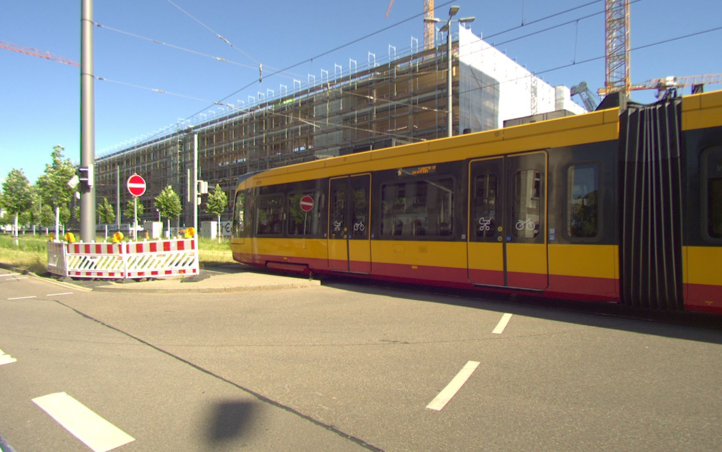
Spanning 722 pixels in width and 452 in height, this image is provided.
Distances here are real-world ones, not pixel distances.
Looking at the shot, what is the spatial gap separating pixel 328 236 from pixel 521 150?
5.36 metres

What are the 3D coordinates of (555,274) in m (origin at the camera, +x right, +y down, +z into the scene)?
(3.27, 0.79, 7.58)

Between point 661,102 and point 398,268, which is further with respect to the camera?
point 398,268

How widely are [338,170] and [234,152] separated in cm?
6453

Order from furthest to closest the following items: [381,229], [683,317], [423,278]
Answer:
[381,229] > [423,278] > [683,317]

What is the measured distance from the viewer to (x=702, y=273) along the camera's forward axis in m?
6.24

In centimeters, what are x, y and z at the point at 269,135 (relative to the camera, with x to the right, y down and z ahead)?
(-1433, -1370, 6836)

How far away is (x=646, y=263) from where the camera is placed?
6693mm

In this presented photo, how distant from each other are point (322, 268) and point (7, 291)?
7.83 m

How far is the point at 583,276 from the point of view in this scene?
7373 millimetres

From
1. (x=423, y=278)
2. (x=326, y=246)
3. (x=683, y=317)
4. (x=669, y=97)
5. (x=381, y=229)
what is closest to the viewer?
(x=669, y=97)

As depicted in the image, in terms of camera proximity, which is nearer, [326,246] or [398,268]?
[398,268]

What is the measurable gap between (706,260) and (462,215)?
377cm

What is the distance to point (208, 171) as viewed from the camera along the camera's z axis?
77.6 metres

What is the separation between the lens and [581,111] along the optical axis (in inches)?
321

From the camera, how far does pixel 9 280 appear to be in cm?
1296

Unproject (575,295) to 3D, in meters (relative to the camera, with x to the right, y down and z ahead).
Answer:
(3.64, 1.14, 7.67)

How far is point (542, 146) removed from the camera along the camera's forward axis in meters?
7.76

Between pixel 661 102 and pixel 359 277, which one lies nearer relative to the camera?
pixel 661 102

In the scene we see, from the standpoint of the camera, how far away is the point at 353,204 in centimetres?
1093

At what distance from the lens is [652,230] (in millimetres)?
6628

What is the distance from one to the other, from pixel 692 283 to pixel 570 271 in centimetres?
165

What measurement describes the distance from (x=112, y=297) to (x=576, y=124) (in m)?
9.79
